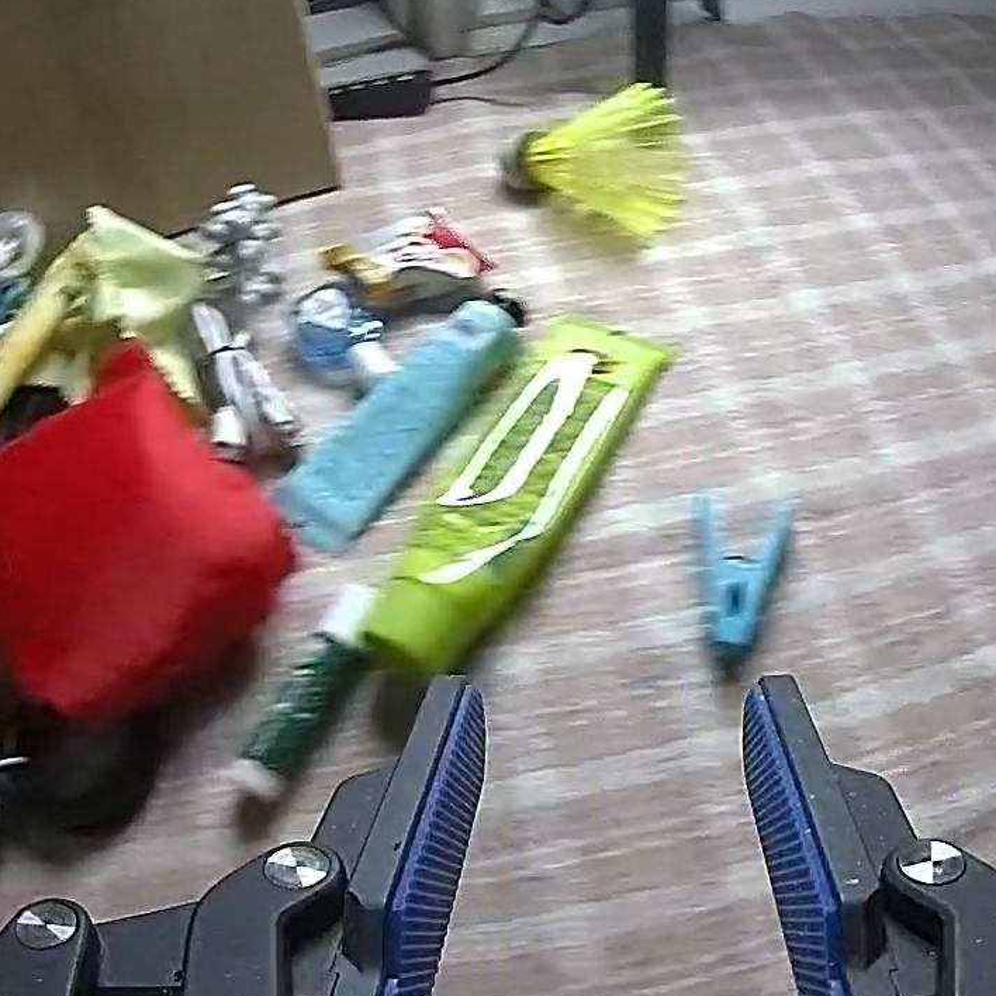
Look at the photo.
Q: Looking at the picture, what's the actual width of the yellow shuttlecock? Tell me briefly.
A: The width across the yellow shuttlecock works out to 6.8cm.
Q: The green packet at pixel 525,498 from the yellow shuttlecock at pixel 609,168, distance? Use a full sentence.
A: Taking depth into account, the green packet at pixel 525,498 and the yellow shuttlecock are 16.0cm apart.
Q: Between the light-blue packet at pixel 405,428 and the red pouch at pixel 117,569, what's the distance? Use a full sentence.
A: Between the light-blue packet at pixel 405,428 and the red pouch, the distance is 10.8cm.
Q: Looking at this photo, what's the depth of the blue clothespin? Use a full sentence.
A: Along the camera's viewing axis, the blue clothespin is 26.0cm out.
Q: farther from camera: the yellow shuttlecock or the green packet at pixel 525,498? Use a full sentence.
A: Ranking the yellow shuttlecock and the green packet at pixel 525,498 by depth, the farther comes out as the yellow shuttlecock.
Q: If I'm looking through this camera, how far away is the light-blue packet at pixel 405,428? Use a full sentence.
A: The distance from the camera to the light-blue packet at pixel 405,428 is 28.8cm.
